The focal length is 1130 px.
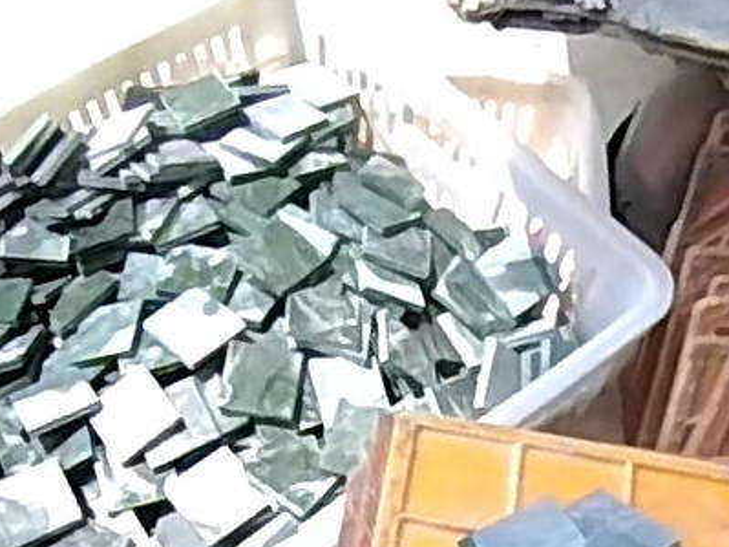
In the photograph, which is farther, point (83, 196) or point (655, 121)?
point (655, 121)

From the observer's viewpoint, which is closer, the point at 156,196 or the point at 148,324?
the point at 148,324

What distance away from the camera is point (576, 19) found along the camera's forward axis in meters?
0.624

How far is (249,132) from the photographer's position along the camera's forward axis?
2.762ft

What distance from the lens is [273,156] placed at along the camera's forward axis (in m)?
0.825

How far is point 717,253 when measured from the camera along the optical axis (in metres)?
0.741

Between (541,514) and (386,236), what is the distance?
33.0cm

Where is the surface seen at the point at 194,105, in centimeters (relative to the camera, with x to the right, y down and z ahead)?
(-12.6, -12.3, 84.4)

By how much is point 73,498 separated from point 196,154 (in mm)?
268

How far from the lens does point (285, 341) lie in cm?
74.2

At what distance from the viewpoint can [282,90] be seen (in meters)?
0.880

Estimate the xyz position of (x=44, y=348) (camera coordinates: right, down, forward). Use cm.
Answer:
(-22.1, 5.1, 76.4)

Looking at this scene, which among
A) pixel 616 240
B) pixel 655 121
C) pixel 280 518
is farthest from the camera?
pixel 655 121

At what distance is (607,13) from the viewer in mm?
613

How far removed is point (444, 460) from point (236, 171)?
353mm

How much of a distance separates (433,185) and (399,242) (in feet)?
0.342

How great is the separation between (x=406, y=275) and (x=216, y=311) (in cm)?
14.0

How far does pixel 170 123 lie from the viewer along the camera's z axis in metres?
0.831

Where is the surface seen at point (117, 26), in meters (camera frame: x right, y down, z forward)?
(-0.268, -0.266, 1.239)

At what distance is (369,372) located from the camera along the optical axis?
0.743m

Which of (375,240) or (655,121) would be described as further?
(655,121)

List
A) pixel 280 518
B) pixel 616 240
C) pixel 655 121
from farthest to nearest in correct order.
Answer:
pixel 655 121, pixel 616 240, pixel 280 518

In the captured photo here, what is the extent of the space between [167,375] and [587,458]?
28.8 centimetres
